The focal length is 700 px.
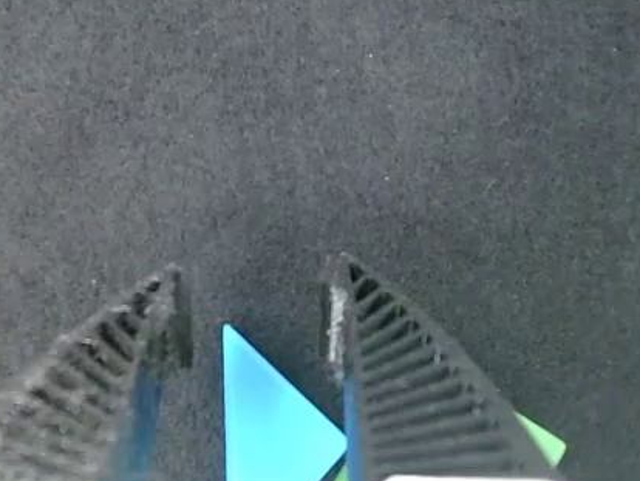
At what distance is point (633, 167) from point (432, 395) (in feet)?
0.309

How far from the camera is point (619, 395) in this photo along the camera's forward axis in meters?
0.163

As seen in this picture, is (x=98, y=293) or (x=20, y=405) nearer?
(x=20, y=405)

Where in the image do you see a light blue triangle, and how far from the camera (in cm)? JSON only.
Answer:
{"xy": [271, 446], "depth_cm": 14.5}

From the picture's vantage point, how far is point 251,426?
0.475 feet

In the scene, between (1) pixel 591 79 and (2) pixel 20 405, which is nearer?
(2) pixel 20 405

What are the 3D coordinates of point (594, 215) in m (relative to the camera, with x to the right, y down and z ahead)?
(0.061, -0.006, 0.164)

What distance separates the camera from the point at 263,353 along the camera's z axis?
0.499ft

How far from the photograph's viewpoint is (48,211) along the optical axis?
0.480 ft

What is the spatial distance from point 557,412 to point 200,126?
9.9cm

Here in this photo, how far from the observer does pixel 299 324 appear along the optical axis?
153 millimetres

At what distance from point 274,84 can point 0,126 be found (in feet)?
0.199

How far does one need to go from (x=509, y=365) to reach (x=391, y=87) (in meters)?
0.066

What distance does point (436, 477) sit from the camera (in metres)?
0.086

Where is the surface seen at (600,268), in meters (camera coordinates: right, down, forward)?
(0.061, 0.006, 0.164)

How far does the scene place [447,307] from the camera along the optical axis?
158 millimetres

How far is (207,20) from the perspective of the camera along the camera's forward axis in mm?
153
